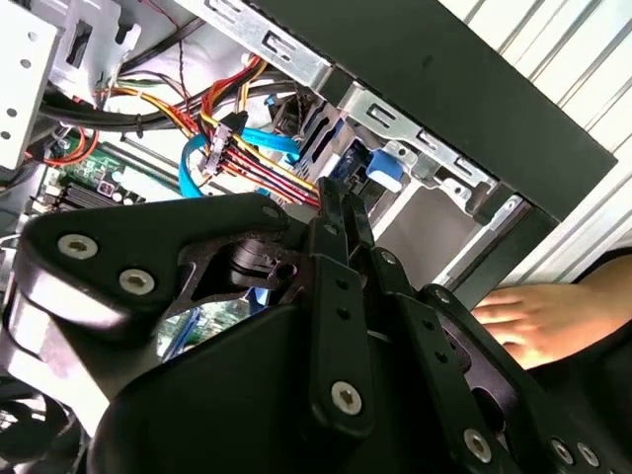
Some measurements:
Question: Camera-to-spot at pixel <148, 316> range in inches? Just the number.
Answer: 2.6

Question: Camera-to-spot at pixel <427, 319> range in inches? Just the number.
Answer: 3.8

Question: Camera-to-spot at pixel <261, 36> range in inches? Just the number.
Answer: 5.4

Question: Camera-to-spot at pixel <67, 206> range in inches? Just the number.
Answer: 12.3

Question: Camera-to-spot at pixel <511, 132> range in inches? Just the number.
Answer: 6.3

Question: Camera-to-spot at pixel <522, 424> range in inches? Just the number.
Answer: 3.4

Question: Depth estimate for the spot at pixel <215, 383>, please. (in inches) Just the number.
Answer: 2.5

